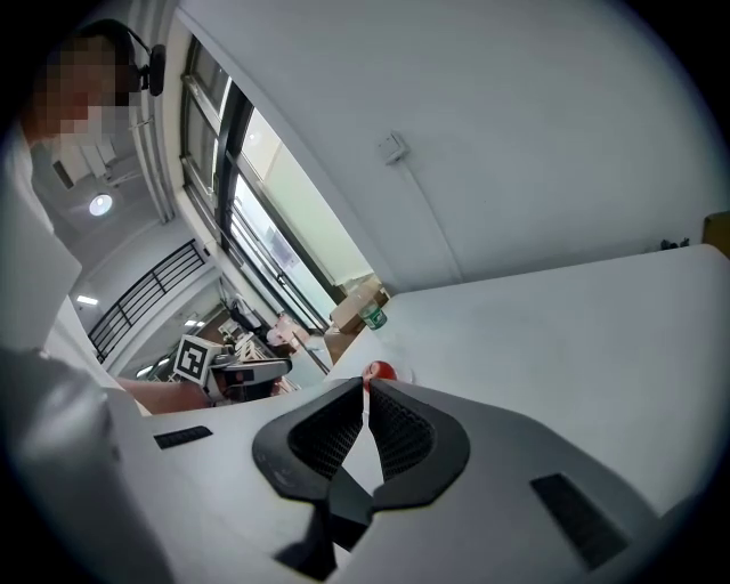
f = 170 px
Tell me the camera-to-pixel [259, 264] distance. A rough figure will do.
2.3 meters.
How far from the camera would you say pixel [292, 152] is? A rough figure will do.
0.6 meters.
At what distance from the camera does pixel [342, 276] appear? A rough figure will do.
1.4 meters.
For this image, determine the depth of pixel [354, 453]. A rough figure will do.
0.3 meters.
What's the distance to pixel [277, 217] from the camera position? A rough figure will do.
1.4 meters.
